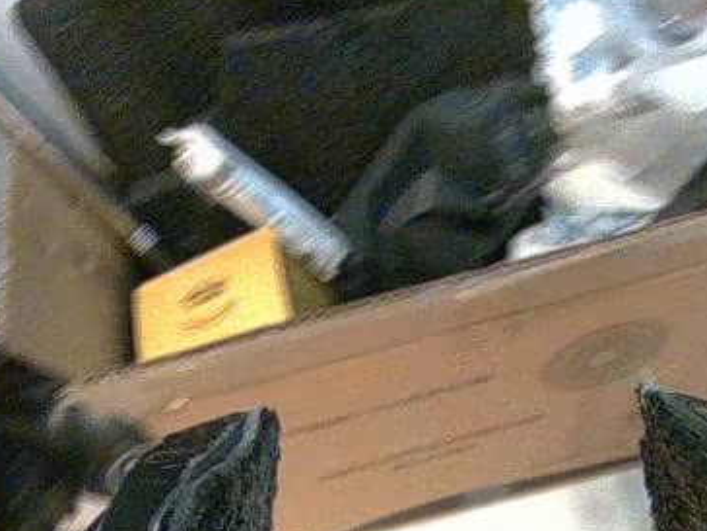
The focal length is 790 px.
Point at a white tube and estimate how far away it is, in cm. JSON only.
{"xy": [251, 195], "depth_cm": 43.6}
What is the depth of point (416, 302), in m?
0.391
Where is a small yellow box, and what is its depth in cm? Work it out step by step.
Position in the image: (210, 294)
Edges: (134, 331), (300, 264)
Span in pixels = √((300 - 134)² + (331 - 264)²) = 179 px
Actual span ≈ 10.9 cm
Distance from the camera = focal length × actual span / span in pixels = 790 × 10.9 / 179 = 48.1 cm
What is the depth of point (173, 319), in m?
0.474
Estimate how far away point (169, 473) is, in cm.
8.2
